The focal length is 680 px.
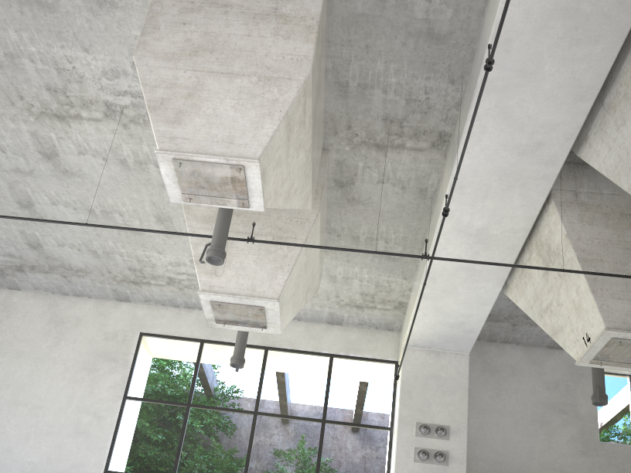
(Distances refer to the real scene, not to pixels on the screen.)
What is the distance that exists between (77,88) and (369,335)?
322 inches

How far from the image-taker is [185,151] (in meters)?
6.95

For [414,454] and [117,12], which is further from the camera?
[414,454]

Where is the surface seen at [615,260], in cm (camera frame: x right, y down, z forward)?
(411, 33, 947)

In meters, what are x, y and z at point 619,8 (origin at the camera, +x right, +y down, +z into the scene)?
(3.11, -2.30, 7.49)

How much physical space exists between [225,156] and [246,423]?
1064 inches

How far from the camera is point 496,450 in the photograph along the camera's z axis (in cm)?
1388

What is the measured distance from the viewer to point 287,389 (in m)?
31.9

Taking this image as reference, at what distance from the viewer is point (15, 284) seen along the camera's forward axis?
1585 centimetres

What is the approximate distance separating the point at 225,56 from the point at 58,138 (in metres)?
4.91

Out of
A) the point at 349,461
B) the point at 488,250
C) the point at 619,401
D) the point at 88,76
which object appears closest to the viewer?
the point at 88,76

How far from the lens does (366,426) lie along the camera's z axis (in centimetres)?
1416

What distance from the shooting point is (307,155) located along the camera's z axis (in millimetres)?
8485

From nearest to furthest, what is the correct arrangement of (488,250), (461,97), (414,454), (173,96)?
(173,96) → (461,97) → (488,250) → (414,454)

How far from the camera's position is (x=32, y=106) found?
10.9 metres

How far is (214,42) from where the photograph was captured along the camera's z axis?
783 cm

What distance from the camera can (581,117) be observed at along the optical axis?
871cm

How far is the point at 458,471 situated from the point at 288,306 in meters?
5.55

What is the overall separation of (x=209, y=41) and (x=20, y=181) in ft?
20.8

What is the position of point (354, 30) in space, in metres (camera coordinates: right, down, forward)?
(0.48, -2.53, 9.04)

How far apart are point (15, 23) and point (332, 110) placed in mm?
4415

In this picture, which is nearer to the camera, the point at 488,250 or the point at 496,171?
the point at 496,171

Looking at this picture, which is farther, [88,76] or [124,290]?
[124,290]
